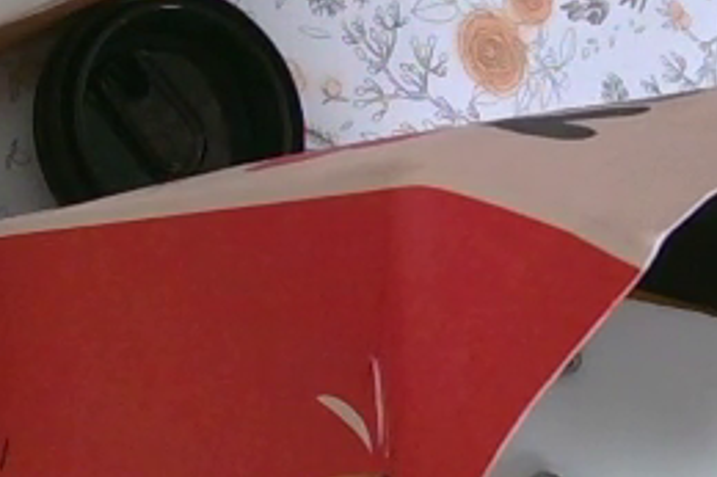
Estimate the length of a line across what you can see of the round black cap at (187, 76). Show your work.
Physical size ≈ 8.5 cm
Opposite edges: (35, 112), (279, 55)
Apparent size = √((279 - 35)² + (112 - 55)²) = 251 px
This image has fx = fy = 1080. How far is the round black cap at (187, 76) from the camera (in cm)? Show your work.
Distance = focal length × physical size / apparent size = 1080 × 8.5 / 251 = 36.6 cm
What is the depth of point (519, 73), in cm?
48.4
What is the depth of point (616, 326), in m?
0.168
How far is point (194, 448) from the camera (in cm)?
11.9
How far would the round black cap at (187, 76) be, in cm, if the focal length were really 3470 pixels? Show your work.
Distance = focal length × physical size / apparent size = 3470 × 8.5 / 251 = 117.5 cm
